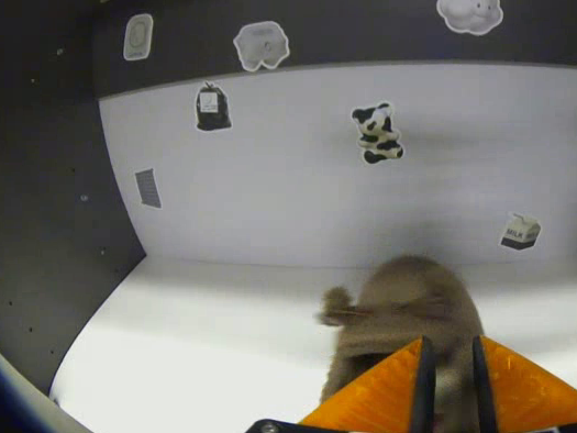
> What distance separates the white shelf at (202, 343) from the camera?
327 mm.
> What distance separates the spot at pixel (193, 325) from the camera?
351 mm.
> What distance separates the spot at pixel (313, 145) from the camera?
294 mm.
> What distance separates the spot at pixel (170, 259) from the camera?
429 mm.
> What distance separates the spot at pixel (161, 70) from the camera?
300 mm.
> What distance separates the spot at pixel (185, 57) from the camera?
286 mm.
